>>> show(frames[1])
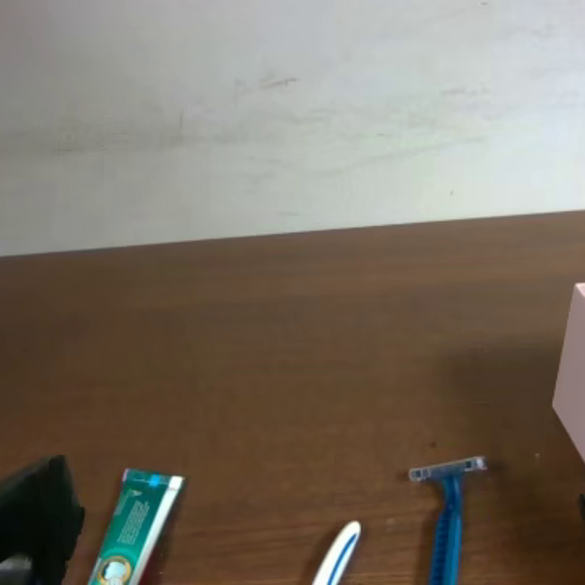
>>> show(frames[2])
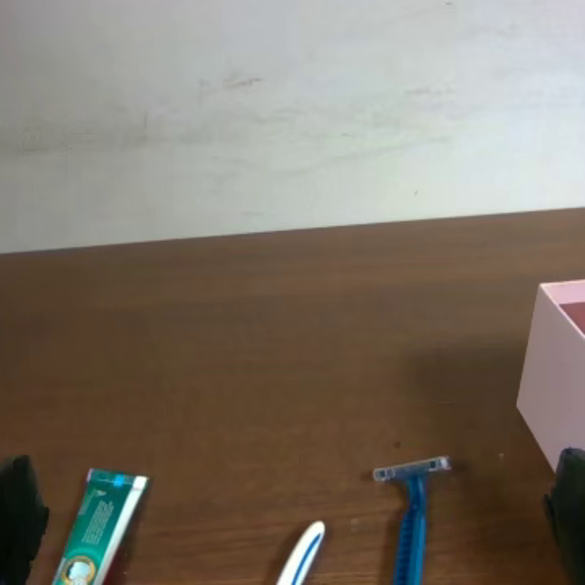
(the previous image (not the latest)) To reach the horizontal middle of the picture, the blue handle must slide left.
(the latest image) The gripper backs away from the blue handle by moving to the left.
